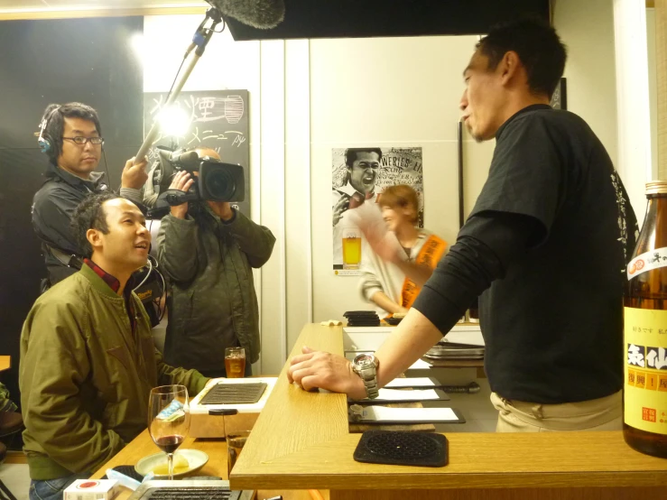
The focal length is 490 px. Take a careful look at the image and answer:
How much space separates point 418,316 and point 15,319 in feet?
8.26

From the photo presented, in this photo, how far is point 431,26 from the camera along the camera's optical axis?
6.96 ft

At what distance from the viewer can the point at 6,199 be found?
2.54 meters

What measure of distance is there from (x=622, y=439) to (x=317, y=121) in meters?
2.21

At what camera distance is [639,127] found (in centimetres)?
123

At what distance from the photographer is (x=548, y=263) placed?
2.65 ft

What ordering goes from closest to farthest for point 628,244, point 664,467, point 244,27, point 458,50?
1. point 664,467
2. point 628,244
3. point 244,27
4. point 458,50

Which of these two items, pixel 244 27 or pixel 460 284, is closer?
pixel 460 284

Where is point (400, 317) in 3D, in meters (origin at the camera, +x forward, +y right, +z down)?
(2.33, 0.32, 0.32)

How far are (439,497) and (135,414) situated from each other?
1.40m

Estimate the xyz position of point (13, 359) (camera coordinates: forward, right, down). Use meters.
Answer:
(2.50, -1.64, 0.56)

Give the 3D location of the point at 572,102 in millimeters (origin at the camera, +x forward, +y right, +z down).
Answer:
(1894, 928, -572)

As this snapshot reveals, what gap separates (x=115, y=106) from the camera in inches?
99.7

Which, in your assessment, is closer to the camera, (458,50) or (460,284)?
(460,284)

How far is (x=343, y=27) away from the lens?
2.08m

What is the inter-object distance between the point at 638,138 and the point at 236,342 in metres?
1.93

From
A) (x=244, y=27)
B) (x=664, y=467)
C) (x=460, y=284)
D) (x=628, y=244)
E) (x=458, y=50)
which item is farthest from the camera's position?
(x=458, y=50)

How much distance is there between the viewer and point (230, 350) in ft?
5.92

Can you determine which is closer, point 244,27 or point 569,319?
point 569,319

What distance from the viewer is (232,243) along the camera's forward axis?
2.49 metres

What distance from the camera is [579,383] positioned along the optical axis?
0.82m

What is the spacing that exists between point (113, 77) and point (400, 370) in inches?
95.6

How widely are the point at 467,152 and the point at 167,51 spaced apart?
1662mm
